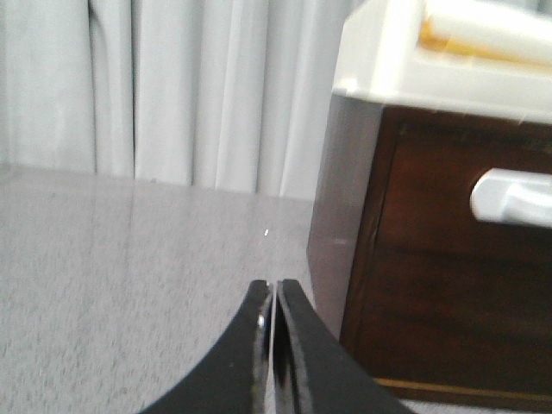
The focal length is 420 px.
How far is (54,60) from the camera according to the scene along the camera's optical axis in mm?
732

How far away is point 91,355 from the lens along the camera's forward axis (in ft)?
1.060

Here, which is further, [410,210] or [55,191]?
[55,191]

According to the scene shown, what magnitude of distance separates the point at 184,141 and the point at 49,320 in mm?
449

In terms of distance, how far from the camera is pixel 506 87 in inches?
10.54

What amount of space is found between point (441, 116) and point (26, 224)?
20.06 inches

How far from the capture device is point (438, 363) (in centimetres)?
31.2

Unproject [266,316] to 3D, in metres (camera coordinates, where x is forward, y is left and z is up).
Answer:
(0.091, 0.002, -0.027)

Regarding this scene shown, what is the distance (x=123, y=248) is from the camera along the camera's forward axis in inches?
19.91

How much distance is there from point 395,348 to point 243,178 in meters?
0.512

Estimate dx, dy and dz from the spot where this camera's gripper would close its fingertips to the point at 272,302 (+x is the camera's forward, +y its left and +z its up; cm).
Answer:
(-0.7, 0.1, 0.4)

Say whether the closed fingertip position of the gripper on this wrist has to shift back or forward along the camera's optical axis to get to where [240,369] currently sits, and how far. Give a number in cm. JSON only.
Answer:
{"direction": "back", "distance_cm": 4.4}

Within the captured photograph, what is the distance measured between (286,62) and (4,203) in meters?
0.480

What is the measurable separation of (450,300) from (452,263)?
28 millimetres

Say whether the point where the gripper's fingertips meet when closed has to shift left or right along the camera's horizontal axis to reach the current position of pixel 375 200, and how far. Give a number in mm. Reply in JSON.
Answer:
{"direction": "right", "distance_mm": 66}

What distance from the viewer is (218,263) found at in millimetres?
498

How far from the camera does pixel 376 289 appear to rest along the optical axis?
298 mm

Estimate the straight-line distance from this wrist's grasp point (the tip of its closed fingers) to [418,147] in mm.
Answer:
191

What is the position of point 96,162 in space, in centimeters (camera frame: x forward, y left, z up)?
(79.4, 33.5, 5.1)

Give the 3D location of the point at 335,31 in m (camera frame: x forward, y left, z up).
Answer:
(0.704, -0.098, 0.261)

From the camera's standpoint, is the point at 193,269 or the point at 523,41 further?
the point at 193,269

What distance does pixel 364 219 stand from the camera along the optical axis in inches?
11.26

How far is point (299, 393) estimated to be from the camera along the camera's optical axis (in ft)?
0.222

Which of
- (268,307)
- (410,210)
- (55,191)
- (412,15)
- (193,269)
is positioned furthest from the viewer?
(55,191)

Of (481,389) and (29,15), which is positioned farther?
(29,15)

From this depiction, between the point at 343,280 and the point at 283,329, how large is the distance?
22.9 centimetres

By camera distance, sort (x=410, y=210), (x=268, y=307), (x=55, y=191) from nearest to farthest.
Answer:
(x=268, y=307), (x=410, y=210), (x=55, y=191)
